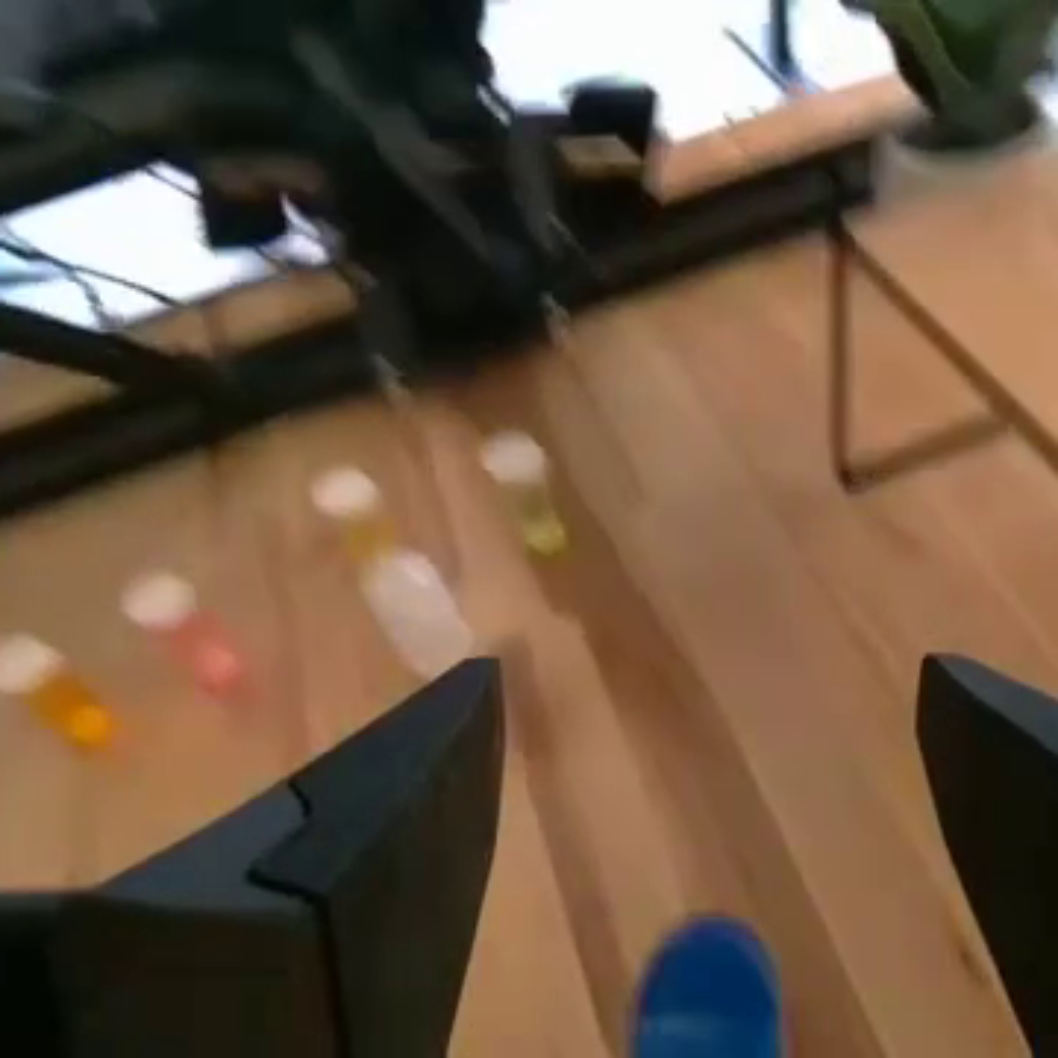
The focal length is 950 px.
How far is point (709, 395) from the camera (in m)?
0.543
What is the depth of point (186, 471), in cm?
57.8
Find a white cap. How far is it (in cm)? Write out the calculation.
Position in the image: (157, 601)
Endpoints: (121, 601), (195, 601)
Apparent size = 195 - 121 = 74 px
Physical size ≈ 3.4 cm
Depth = focal length * physical size / apparent size = 950 * 3.4 / 74 = 43.6 cm
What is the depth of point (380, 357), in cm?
58.4
